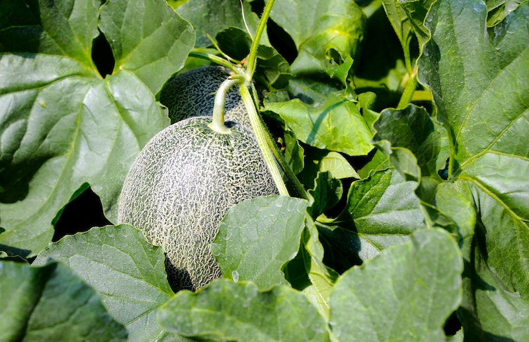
What's the camera's distance to the large green leaf at (243, 315)? Answer in centimetres.
It's about 49.5 centimeters away.
How wide does the ripening melon at (192, 191) measure? Answer in centimetres.
It's about 14.3 centimeters across.
How wide is the green vine stem at (280, 155) where the fingers would close on it? Answer in centimetres.
Somewhere near 0.7 centimeters.
How broad is the curved stem attachment at (221, 106)? Answer in centimetres.
Roughly 0.9 centimeters.
Work out how far the curved stem attachment at (221, 106) is from the large green leaf at (243, 315). Answer in centimetres.
They're about 22.0 centimeters apart.
